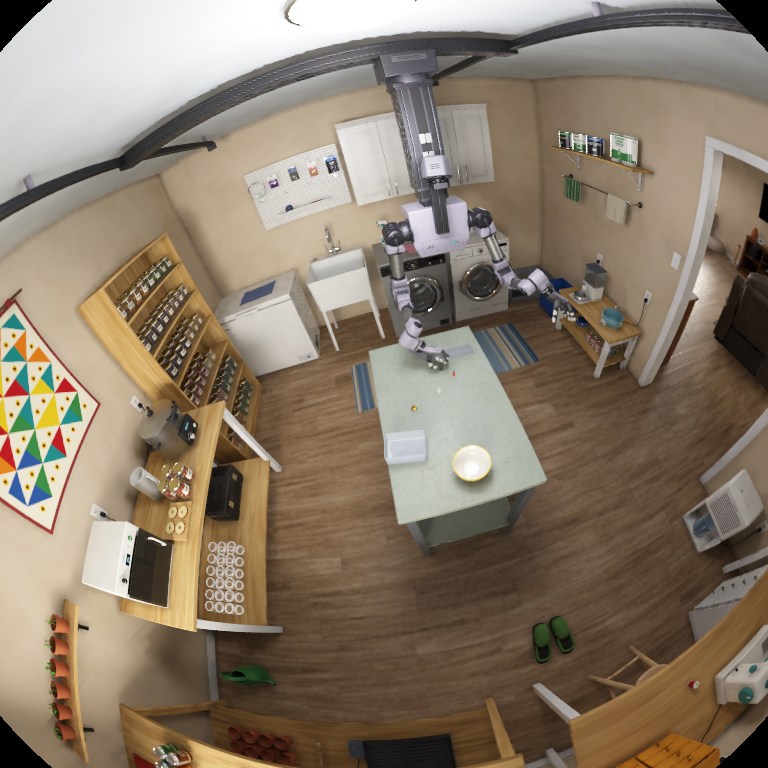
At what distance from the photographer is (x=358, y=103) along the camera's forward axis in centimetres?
189.3

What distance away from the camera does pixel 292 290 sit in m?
2.725

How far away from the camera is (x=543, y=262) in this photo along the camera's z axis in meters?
3.226

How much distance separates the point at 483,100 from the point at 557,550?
12.303 ft

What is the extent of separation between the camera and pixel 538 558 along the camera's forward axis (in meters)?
1.492

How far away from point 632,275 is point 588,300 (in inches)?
19.50

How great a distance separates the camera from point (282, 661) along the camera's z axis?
1.313m

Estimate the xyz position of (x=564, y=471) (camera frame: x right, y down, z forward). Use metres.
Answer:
(1.256, 0.609, 1.815)

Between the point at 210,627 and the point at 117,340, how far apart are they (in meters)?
1.682

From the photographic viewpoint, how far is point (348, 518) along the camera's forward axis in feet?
6.461

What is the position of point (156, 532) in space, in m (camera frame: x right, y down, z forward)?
(-1.224, 0.799, 1.189)

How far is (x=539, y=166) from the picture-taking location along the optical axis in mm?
2415

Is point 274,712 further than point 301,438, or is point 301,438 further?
point 301,438

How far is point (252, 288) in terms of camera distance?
2882 millimetres

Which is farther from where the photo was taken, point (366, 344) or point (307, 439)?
point (366, 344)

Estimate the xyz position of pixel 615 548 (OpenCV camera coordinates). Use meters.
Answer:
(1.472, 1.046, 1.352)

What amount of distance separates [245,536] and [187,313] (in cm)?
191.7

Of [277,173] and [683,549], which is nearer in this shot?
[683,549]

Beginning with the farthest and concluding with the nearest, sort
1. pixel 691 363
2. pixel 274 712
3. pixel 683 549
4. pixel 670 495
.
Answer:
pixel 691 363 → pixel 670 495 → pixel 683 549 → pixel 274 712

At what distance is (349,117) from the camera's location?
198.5 centimetres

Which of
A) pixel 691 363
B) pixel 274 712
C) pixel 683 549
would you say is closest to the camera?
pixel 274 712

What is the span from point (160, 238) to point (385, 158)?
1.900 meters

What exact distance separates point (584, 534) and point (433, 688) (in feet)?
4.309
